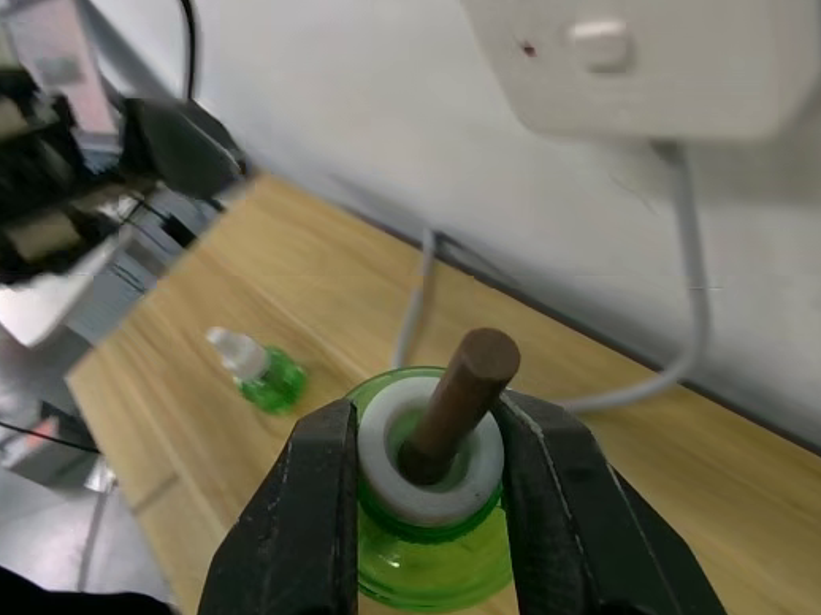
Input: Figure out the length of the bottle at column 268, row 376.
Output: 79mm
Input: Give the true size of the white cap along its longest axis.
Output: 46mm
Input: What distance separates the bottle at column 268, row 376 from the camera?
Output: 438mm
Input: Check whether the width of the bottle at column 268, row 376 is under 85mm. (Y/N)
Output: Y
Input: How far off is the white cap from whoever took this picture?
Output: 423mm
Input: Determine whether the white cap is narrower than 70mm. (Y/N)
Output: Y
